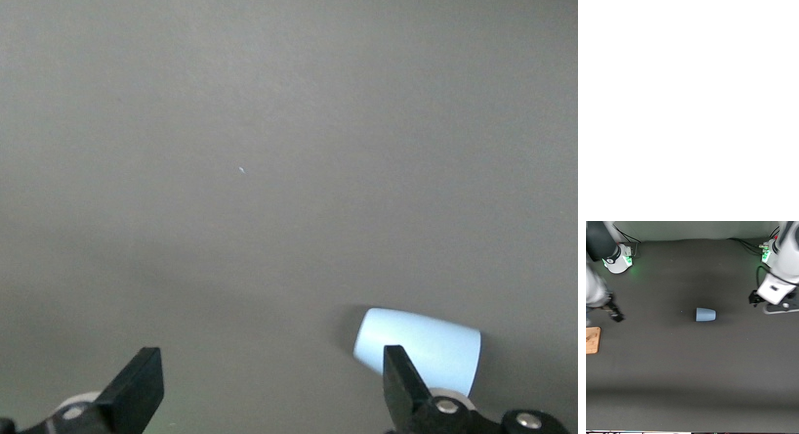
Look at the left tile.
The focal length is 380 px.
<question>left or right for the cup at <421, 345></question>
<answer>Right</answer>
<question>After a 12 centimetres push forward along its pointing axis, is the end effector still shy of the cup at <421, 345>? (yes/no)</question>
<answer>Yes</answer>
